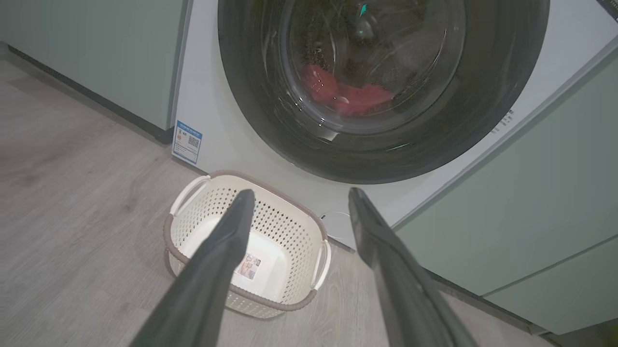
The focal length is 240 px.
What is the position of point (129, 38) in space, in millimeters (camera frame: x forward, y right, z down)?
(500, -393, -317)

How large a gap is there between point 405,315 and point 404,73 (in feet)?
1.639

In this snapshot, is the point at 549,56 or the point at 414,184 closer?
the point at 549,56

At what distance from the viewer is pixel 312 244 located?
581 millimetres

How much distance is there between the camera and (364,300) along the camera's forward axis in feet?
2.252

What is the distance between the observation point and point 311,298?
0.445 m

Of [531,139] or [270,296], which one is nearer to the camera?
[531,139]

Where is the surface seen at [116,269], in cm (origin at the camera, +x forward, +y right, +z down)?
(46.7, -39.1, 17.6)

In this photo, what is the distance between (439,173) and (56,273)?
0.789 m

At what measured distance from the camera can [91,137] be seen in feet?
2.085

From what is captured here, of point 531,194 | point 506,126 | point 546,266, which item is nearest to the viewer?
point 506,126

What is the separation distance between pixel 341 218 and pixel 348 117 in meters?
0.282

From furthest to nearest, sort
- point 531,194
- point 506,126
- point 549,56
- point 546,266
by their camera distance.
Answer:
point 546,266
point 531,194
point 506,126
point 549,56

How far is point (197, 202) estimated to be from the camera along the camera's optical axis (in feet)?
1.714

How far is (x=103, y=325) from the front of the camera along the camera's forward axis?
1.303 ft

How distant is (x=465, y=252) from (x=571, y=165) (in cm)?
33.4

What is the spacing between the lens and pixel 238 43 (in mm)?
413

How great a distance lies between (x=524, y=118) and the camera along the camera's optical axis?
41.6cm

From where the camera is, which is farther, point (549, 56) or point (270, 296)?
point (270, 296)

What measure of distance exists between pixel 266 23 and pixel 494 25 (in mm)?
352

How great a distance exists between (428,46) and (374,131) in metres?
0.179

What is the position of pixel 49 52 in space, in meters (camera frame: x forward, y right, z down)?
(0.565, -0.667, -0.336)

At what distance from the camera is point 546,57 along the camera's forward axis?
0.354 metres
